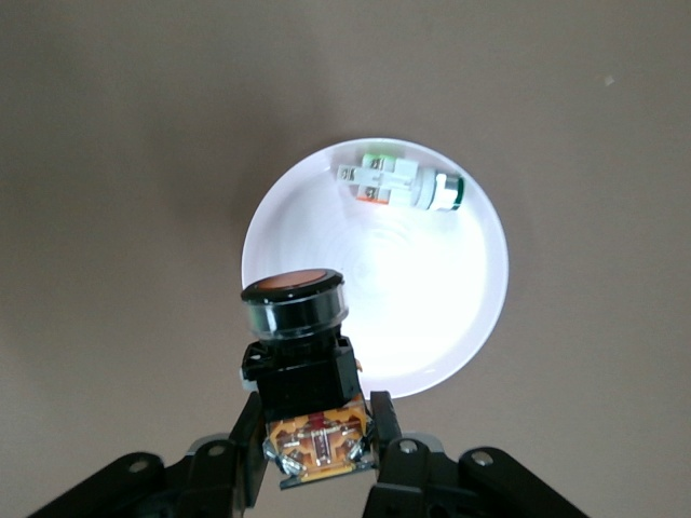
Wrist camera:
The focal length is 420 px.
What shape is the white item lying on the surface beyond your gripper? Round
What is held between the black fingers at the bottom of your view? It looks like a push-button switch with a black body and a clear, amber-coloured base.
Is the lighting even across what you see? No, brightest in the middle
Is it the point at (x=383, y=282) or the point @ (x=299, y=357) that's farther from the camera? The farther one is the point at (x=383, y=282).
